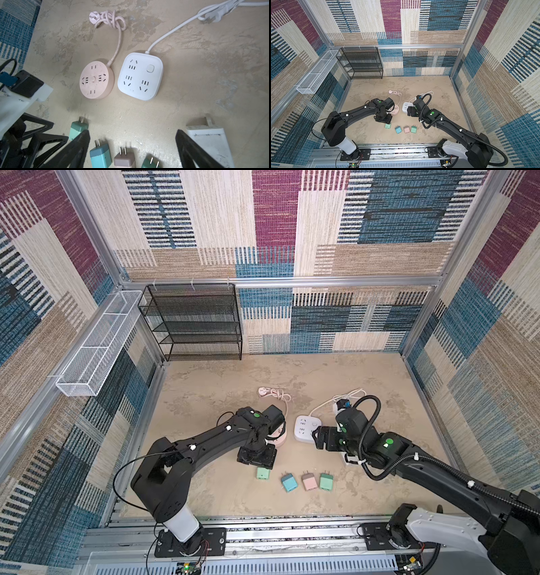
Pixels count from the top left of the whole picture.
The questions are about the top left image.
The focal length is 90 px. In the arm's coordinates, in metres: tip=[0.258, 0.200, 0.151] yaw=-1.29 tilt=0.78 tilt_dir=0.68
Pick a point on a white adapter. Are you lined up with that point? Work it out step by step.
White adapter: at (209, 139)
Spot straight below the gripper: (153, 119)
Error right in the picture ~ 0.095 m
Error up in the picture ~ -0.022 m
Picture right, in the arm's axes = (cos(yaw), sin(yaw)) = (cos(-1.29), sin(-1.29)) = (0.277, -0.961)
Picture up, in the arm's axes = (-sin(yaw), cos(yaw)) = (0.961, 0.277)
Move = error right * picture right + error up * picture up = 0.095 * (0.277, -0.961) + (-0.022) * (0.961, 0.277) = (0.005, -0.097) m
New position = tip + move = (0.258, 0.200) + (0.005, -0.097) = (0.263, 0.103) m
Distance to move = sqrt(0.005**2 + (-0.097)**2) = 0.097 m
Lined up (within 0.02 m)? 0.097 >= 0.02, so no
